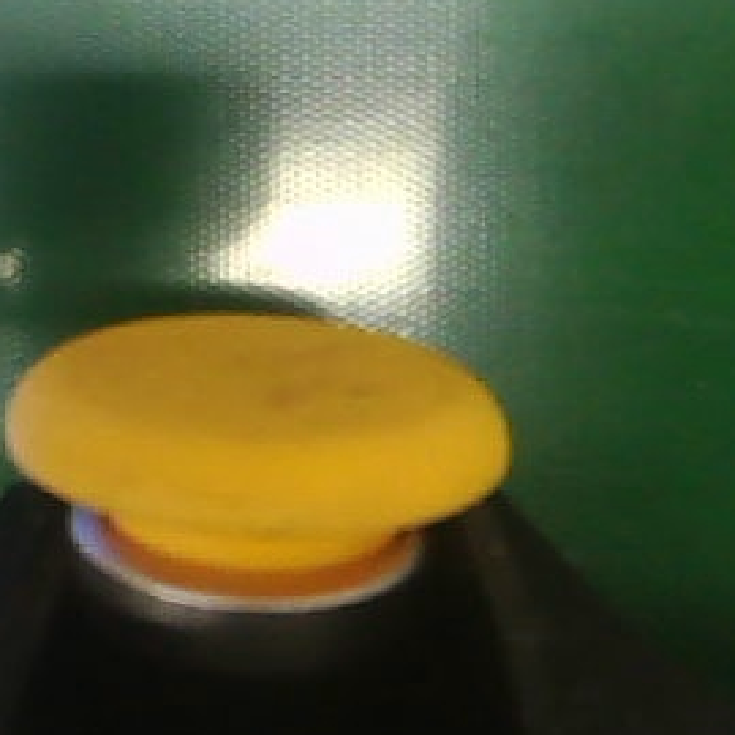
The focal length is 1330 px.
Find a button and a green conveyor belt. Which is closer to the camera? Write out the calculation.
Button: pixel (257, 439), depth ≈ 10.7 cm
Green conveyor belt: pixel (687, 336), depth ≈ 15.3 cm
Comparison: 10.7 < 15.3
Closer to the camera: button
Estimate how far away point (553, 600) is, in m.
0.10
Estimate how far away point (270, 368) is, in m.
0.12
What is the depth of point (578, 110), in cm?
15.1
